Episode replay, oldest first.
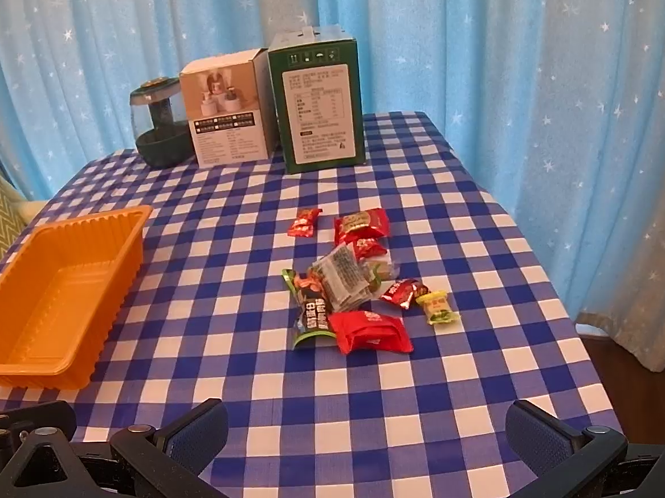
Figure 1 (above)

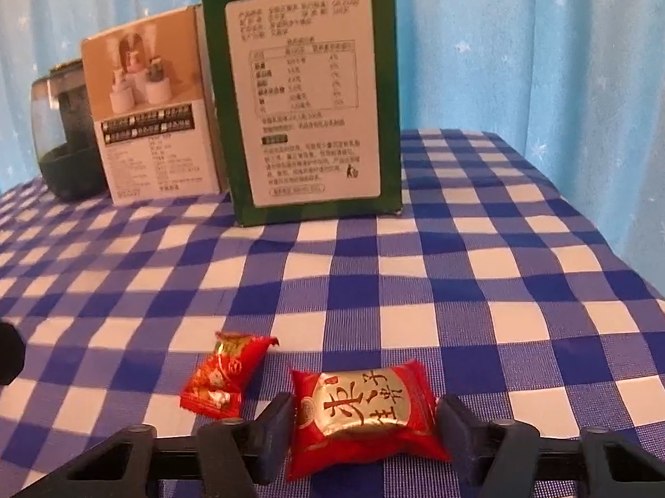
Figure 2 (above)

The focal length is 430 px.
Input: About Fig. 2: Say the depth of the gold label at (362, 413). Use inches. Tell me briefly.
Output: Looks like 5.0 in.
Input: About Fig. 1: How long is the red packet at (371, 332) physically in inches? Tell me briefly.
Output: Somewhere around 2.6 in.
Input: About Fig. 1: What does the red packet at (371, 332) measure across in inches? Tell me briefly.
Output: 1.3 in wide.
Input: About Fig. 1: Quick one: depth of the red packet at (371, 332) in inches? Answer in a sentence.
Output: It's roughly 14.5 in from the lens.
